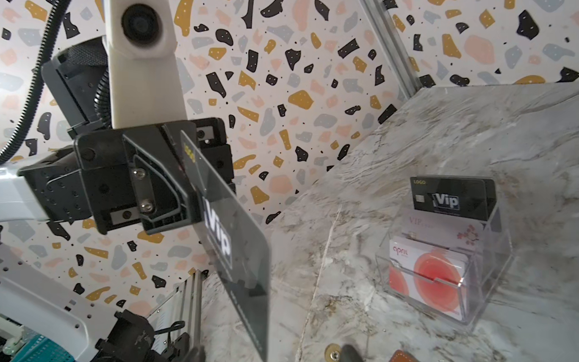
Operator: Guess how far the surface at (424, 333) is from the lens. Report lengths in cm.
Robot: About 29.4 centimetres from the camera.
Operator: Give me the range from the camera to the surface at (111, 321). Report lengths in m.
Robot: Close to 0.405 metres.
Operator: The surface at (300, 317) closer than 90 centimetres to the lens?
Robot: Yep.
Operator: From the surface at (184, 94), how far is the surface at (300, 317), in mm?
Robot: Best guess: 522 millimetres.
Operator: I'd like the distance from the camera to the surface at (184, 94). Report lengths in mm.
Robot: Roughly 662 millimetres.
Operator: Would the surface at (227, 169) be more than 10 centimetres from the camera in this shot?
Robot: Yep.
